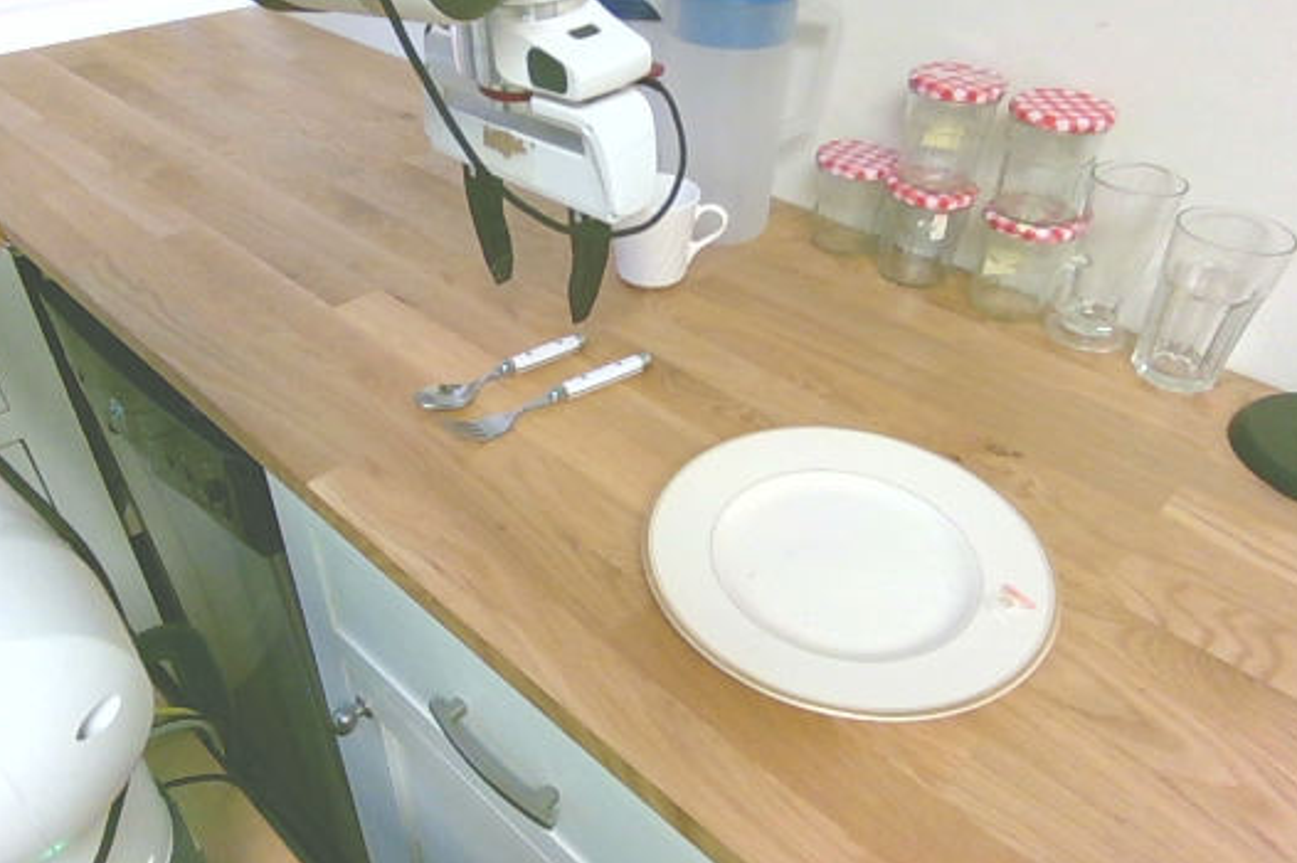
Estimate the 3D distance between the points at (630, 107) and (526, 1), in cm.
8.6
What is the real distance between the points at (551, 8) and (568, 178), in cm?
10.1
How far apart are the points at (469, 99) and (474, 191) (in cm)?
7.3
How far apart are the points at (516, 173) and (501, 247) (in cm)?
9.0
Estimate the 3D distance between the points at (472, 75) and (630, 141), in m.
0.109
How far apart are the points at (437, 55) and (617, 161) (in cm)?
17.0
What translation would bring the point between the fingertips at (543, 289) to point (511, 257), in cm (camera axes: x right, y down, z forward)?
-2.6, -2.8, 1.8
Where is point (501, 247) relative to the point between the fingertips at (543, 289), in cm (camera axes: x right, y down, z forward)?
-3.2, -3.3, 0.6
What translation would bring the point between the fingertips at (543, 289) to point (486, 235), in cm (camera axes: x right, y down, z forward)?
-4.3, -4.1, -0.2
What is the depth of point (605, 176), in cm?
59.5
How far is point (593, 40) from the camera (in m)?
0.575
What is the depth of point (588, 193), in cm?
61.9
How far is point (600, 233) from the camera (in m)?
0.667
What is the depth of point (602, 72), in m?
0.565
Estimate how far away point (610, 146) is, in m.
0.582
